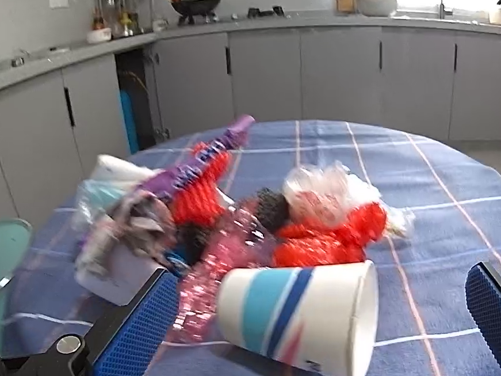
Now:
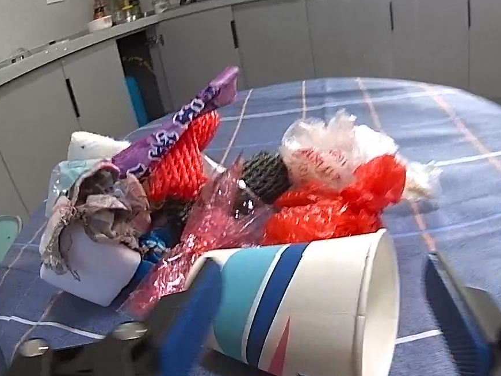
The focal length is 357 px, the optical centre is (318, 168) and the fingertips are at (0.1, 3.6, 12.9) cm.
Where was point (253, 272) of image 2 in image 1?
[275, 287]
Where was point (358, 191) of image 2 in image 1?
[348, 229]
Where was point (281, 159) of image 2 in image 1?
[284, 198]
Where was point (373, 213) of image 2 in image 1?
[359, 247]
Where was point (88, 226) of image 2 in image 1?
[130, 242]
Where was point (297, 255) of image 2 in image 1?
[308, 276]
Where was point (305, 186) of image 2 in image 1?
[304, 222]
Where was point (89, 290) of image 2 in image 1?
[120, 295]
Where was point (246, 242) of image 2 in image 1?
[253, 263]
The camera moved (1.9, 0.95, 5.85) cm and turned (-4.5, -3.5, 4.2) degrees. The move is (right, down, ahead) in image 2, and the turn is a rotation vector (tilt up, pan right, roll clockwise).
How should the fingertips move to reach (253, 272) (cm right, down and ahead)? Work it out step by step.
Match in image 1: (275, 287)
Lens distortion: small
Corrected for the turn = (275, 287) rotated by (4.5, 3.5, -4.2) degrees = (305, 258)
Parallax in x = 305 - 253 = 52 px
Pixels from centre = 305 - 318 = -13 px
Depth = (focal length × move right - pixels from centre × move ahead) / parallax = (357 × 1.9 - (-13) × 5.85) / 52 = (678.3 - (-76.05)) / 52 = 754.35 / 52 = 14.5 cm
Right of the camera ≈ -2.7 cm
Down from the camera ≈ 4.4 cm
Offset = (right, down, depth) - fingertips = (-2.7, 4.4, 14.5) - (0.1, 3.6, 12.9) = (-2.8, 0.8, 1.6) cm
Would the fingertips close on that exact spot? maybe
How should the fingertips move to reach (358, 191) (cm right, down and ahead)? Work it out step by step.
Match in image 1: (348, 229)
Lens distortion: too large to triangulate
Depth ≈ 21.5 cm
Right of the camera = (x - centre x) × depth / focal length = (358 - 318) × 21.5 / 357 = 2.4 cm
Down from the camera = (y - centre y) × depth / focal length = (191 - 168) × 21.5 / 357 = 1.4 cm
Offset = (right, down, depth) - fingertips = (2.4, 1.4, 21.5) - (0.1, 3.6, 12.9) = (2.3, -2.2, 8.6) cm
Would the fingertips close on that exact spot? no
